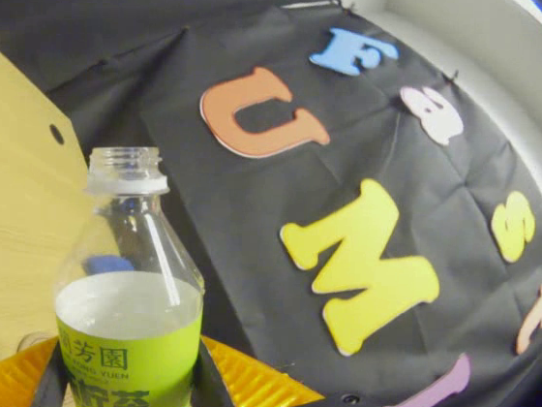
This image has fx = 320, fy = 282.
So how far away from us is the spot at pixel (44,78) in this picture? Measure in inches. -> 23.5
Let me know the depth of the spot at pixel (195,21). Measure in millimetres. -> 799
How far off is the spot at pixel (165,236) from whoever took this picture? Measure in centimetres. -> 9.8
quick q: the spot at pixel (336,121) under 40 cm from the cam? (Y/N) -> N
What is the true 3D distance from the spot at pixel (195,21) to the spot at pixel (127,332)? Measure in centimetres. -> 99.9
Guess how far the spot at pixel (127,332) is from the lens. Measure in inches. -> 3.1
